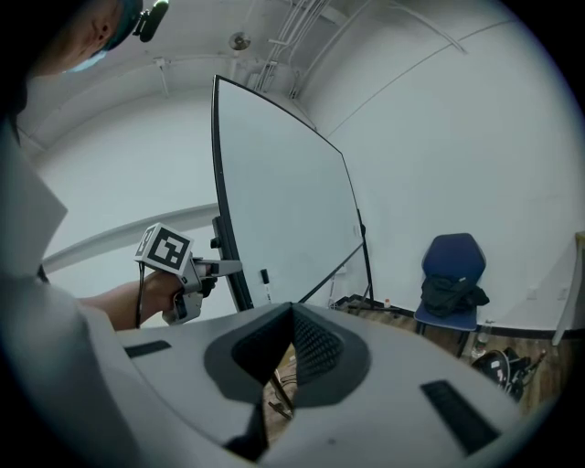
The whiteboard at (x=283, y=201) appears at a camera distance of 18.5 inches.
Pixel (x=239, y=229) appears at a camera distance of 12.9 inches.
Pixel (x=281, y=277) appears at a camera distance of 16.1 inches.
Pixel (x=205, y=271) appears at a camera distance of 9.1 inches.
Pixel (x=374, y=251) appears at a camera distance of 53.2 inches.
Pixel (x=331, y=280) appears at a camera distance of 63.9 inches.
